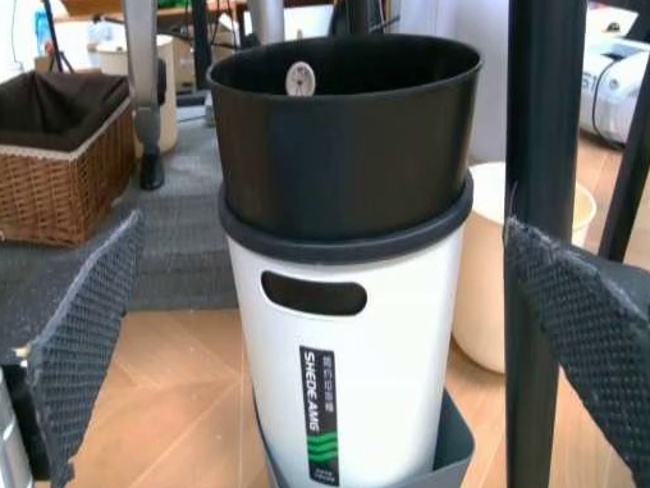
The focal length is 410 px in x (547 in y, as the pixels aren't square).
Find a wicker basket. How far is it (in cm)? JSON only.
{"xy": [33, 160], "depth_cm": 91.8}
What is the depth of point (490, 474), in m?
0.640
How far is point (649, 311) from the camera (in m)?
0.080
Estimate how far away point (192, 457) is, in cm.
69.9
